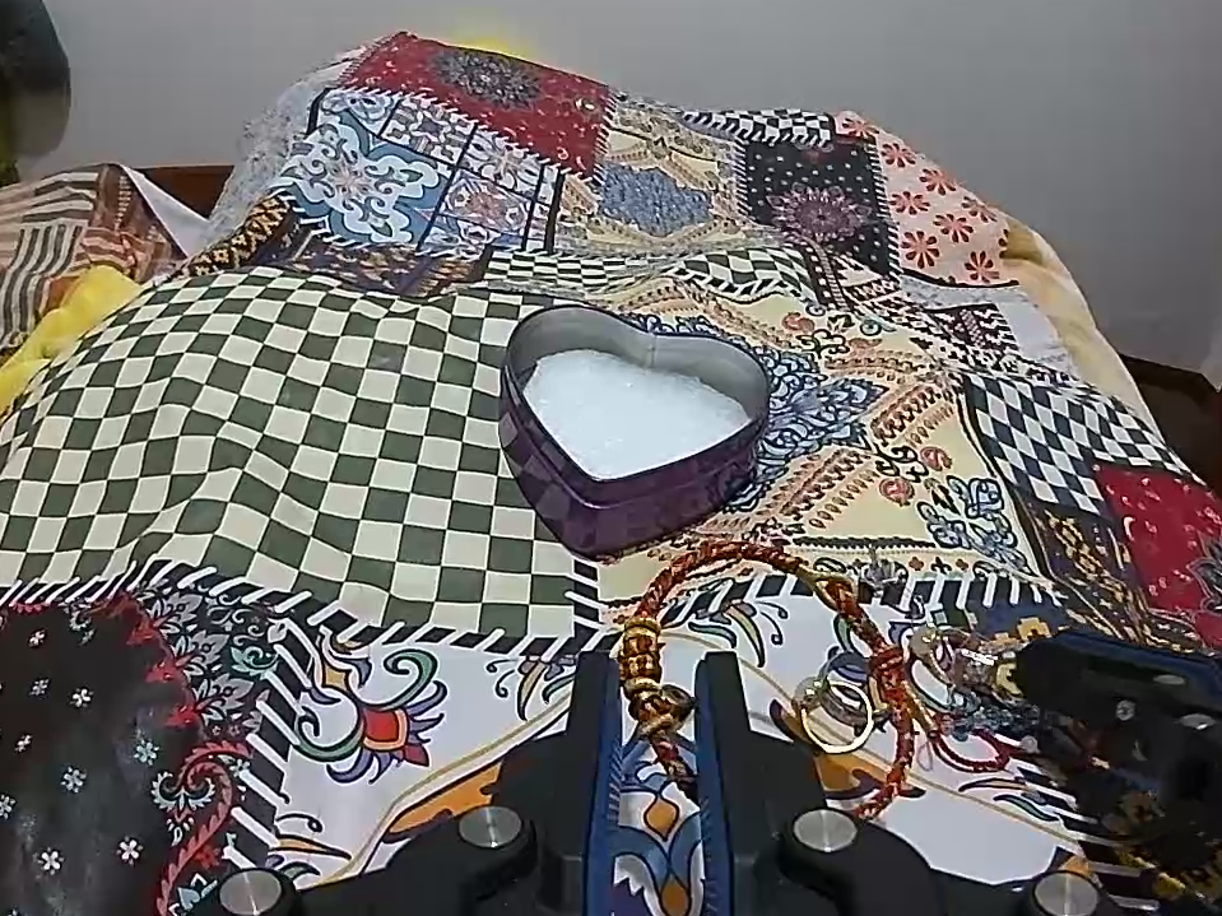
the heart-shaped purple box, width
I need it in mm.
90
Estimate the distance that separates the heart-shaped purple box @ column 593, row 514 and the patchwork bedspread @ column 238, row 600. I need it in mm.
112
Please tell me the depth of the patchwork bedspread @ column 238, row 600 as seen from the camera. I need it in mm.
194
